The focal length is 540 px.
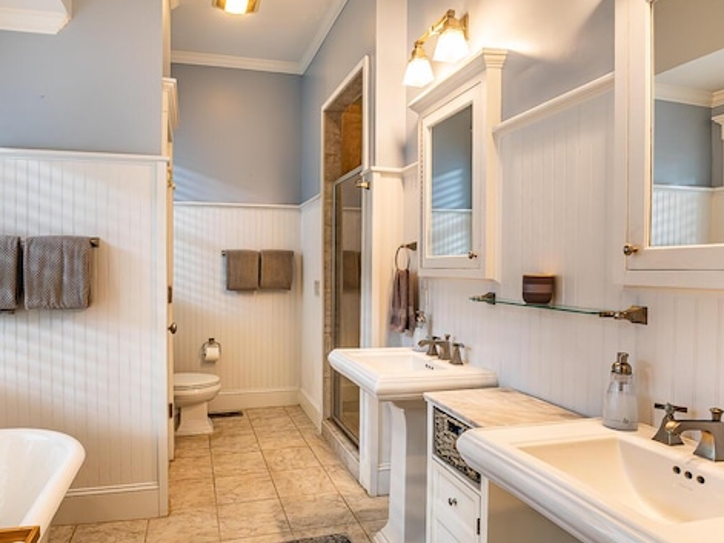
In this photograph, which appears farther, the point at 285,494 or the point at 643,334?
the point at 285,494

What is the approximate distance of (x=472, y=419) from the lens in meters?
1.66

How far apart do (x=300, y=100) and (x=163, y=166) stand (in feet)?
7.93

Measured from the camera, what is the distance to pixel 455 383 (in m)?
2.15

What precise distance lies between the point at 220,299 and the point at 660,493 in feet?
12.8

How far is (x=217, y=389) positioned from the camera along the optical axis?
408 centimetres

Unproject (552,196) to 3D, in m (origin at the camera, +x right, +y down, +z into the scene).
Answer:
(0.64, -0.25, 1.86)

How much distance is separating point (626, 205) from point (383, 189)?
1737 mm

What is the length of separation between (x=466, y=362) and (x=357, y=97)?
6.81ft

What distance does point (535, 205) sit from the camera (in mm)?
1950

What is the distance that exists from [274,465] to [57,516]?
4.18ft

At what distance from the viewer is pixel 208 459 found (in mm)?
3578

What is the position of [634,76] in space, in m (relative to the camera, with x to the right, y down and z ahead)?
(0.70, -0.50, 1.43)

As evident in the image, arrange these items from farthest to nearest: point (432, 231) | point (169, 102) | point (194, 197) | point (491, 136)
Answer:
point (194, 197) > point (169, 102) > point (432, 231) > point (491, 136)

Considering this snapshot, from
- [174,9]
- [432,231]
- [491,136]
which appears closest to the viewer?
[491,136]

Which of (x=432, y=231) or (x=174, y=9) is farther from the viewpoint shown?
(x=174, y=9)

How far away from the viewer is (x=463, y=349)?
96.6 inches

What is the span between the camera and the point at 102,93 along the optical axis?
273 cm

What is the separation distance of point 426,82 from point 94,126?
5.49 ft

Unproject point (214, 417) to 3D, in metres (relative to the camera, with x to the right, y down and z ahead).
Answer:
(-1.27, 1.25, 4.57)

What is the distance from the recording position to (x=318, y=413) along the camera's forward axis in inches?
166

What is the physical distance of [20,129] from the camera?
8.67ft
